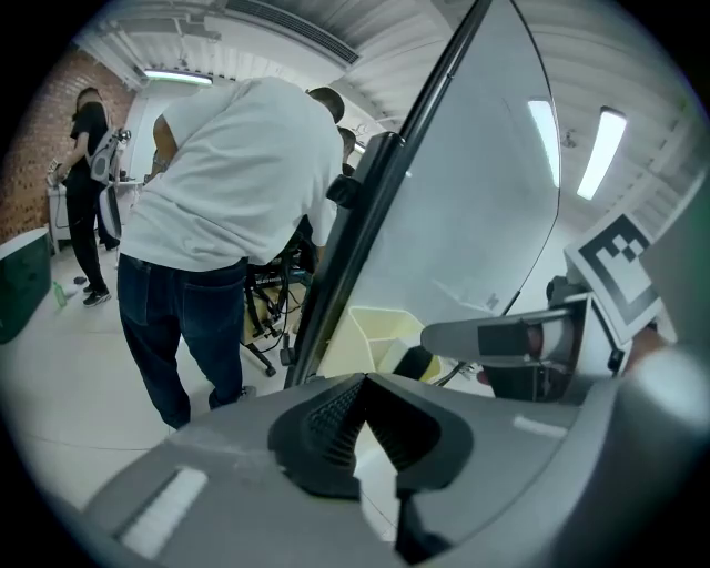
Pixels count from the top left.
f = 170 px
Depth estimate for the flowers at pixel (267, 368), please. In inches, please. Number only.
flowers not found
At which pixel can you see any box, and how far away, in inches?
(377, 332), 9.8 inches
